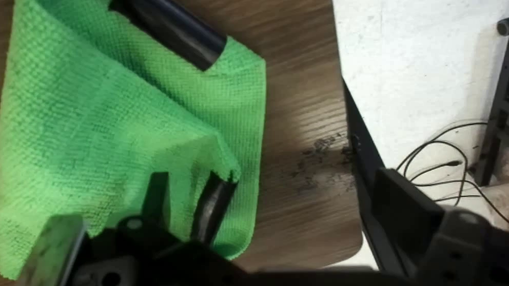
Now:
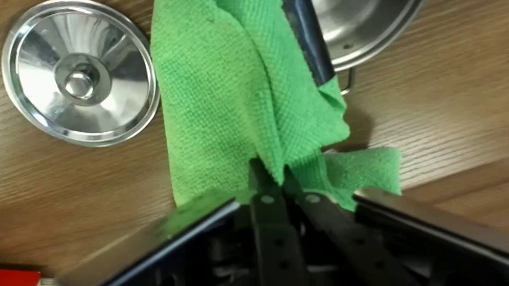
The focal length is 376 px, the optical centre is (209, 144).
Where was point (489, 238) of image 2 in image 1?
on the gripper
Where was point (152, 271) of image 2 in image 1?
on the gripper
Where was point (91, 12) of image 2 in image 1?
out of view
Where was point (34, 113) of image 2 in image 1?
out of view
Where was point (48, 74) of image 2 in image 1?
out of view
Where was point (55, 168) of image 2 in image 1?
out of view
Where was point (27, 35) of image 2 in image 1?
out of view
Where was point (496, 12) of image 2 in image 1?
out of view
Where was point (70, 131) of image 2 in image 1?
out of view
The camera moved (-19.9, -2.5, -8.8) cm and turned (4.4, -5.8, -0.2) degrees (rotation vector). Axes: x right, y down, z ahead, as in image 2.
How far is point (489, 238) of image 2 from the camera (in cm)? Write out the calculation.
Match in image 1: it moves with the camera, so can't triangulate
Depth ≈ 9.8 cm
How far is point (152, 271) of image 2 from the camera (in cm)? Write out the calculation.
Match in image 1: it moves with the camera, so can't triangulate
Depth ≈ 9.7 cm
